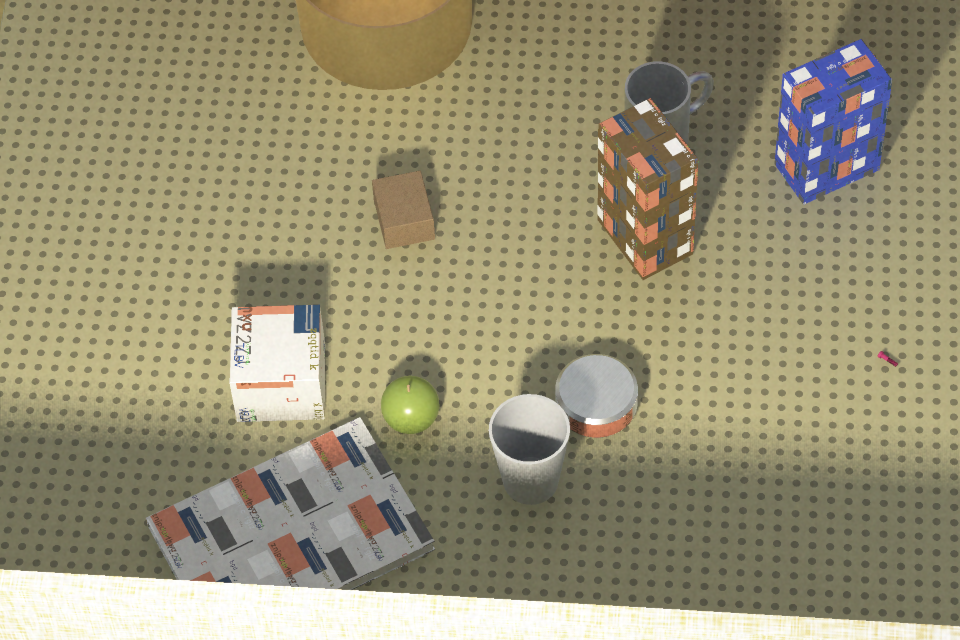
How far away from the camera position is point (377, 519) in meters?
3.04

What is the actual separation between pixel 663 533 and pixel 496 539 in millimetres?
169

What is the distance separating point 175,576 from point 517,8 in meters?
0.80

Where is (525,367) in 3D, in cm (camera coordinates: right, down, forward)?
(4.8, 5.0, 315.1)

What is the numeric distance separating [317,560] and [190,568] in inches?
5.02

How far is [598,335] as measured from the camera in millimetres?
3170

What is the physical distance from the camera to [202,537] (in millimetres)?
3033

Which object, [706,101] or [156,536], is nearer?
[156,536]

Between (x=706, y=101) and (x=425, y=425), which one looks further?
(x=706, y=101)

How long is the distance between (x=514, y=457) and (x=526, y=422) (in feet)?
0.17

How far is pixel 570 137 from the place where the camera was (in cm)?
330.8

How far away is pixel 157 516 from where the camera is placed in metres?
3.05

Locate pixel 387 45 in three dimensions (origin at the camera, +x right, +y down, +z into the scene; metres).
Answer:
(-0.101, -0.299, 3.279)

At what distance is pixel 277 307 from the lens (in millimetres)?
3105

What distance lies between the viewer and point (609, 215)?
320.4 cm

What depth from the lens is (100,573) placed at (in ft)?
9.96
